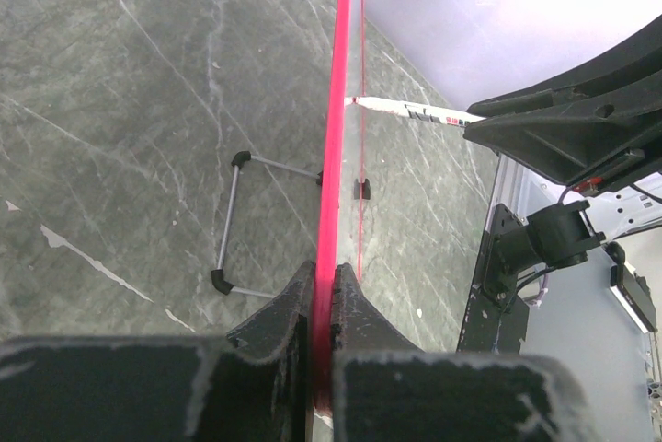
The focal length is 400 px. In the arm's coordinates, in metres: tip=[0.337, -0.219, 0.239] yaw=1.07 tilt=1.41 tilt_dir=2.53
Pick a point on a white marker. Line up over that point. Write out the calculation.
White marker: pixel (430, 114)
Where the gripper would land: (177, 355)
Offset right in the image ≈ 0.083 m
Offset up in the image ≈ 0.131 m
Image right, in the arm's axes = (cos(yaw), sin(yaw)) = (cos(1.07), sin(1.07)) = (0.480, 0.877)
Image up, in the arm's axes = (-sin(yaw), cos(yaw)) = (-0.877, 0.480)
Move = offset right × image right + offset up × image up = 0.083 × (0.480, 0.877) + 0.131 × (-0.877, 0.480) = (-0.075, 0.136) m
Goal = tip + move = (0.337, -0.219) + (-0.075, 0.136) = (0.262, -0.083) m
Distance to move = √((-0.075)² + 0.136²) = 0.155 m
Lined up before moving (within 0.02 m)? 0.155 ≥ 0.02, so no
